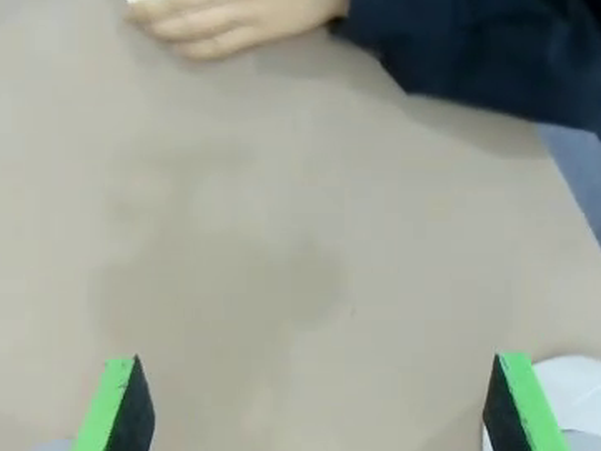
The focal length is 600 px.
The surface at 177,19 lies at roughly 14.6 inches from the camera.
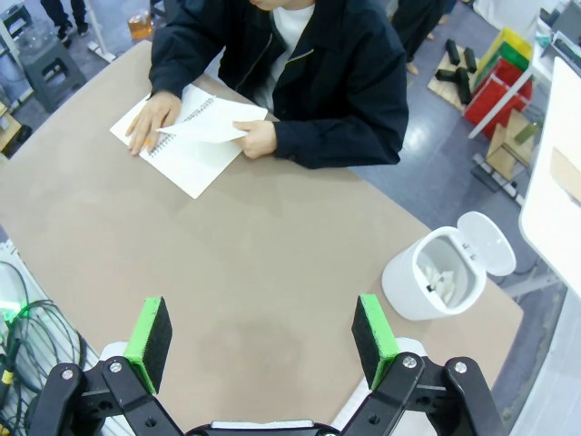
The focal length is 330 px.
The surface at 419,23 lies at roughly 60.1 inches from the camera.
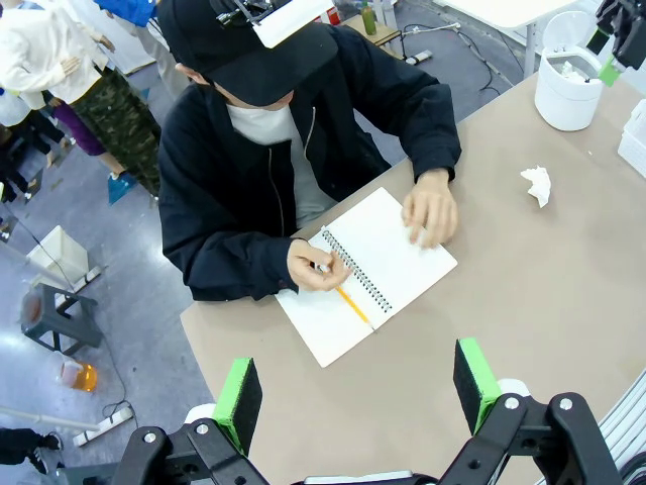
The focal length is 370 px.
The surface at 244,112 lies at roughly 23.9 inches from the camera.
